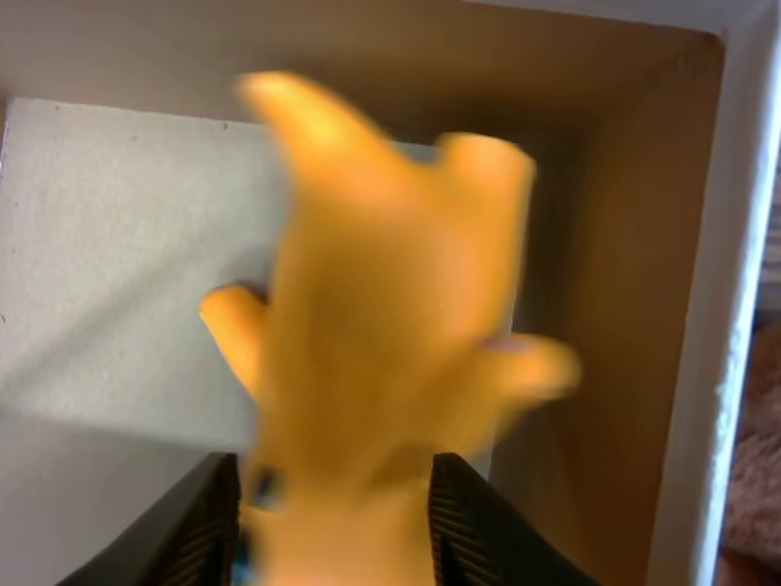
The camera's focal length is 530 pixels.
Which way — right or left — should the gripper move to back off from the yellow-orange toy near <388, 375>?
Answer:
left
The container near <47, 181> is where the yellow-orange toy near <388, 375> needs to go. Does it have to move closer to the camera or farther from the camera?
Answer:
farther
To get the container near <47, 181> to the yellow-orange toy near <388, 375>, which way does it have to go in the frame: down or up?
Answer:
down
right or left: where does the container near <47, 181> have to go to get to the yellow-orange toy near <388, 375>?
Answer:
right
